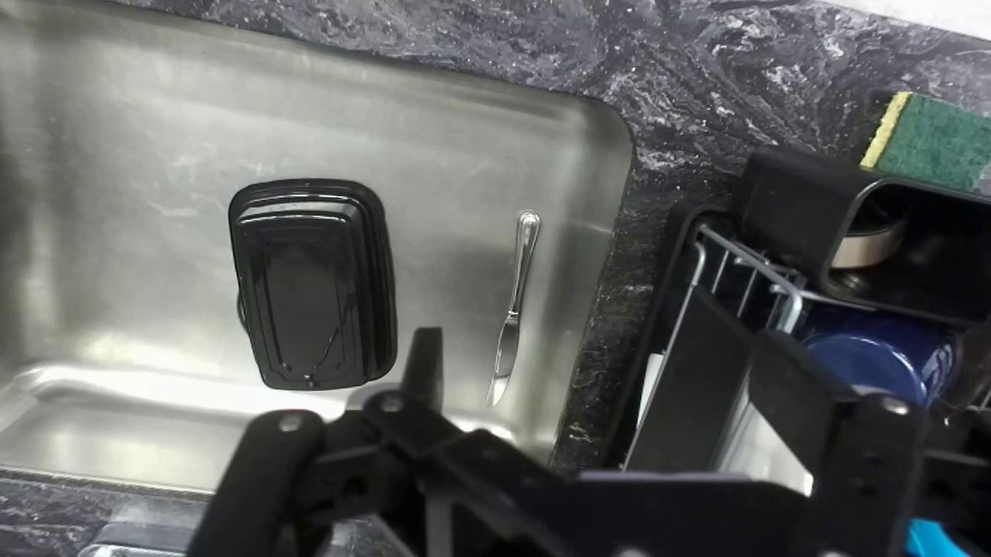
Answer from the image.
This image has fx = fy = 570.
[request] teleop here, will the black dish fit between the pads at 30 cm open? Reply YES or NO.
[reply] YES
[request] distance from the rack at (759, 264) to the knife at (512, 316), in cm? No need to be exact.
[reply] Roughly 34 cm
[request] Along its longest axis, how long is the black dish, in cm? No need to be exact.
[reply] Roughly 22 cm
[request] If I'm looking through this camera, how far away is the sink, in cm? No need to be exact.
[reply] Roughly 53 cm
